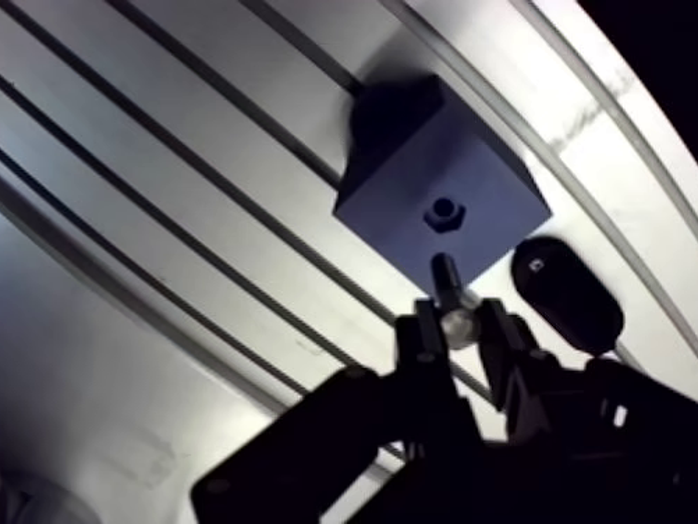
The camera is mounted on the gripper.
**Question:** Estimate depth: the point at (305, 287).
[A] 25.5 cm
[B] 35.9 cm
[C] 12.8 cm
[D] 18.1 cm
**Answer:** B

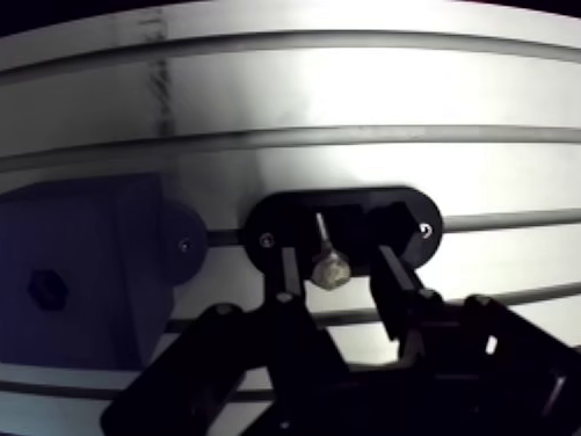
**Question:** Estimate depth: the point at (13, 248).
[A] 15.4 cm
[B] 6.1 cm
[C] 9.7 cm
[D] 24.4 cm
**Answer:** A

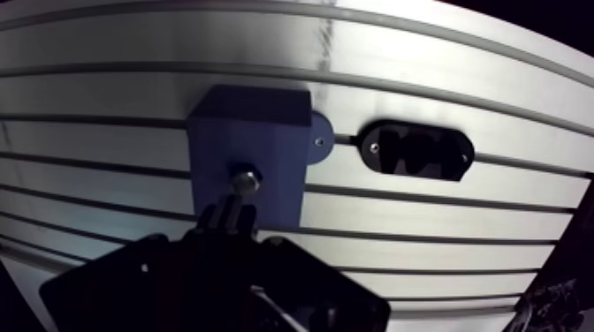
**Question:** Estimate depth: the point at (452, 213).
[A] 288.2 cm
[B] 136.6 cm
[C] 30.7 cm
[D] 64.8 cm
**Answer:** C

